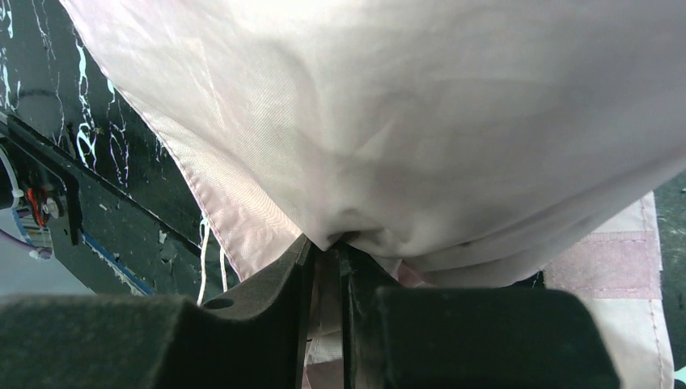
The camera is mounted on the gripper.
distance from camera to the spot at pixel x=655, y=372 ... 111 millimeters.
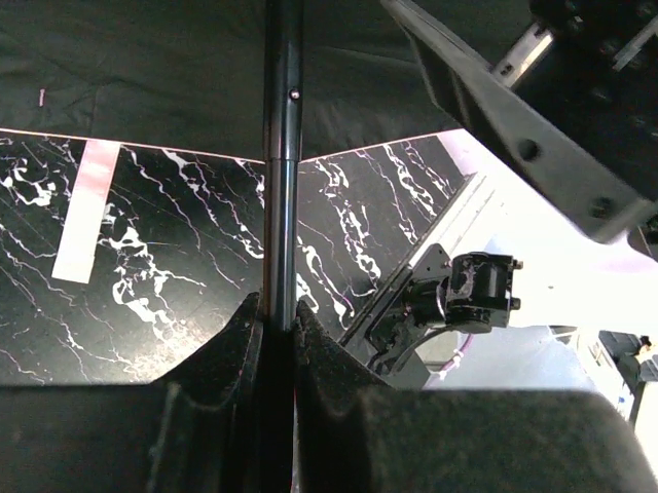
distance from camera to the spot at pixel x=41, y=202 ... 371 millimeters.
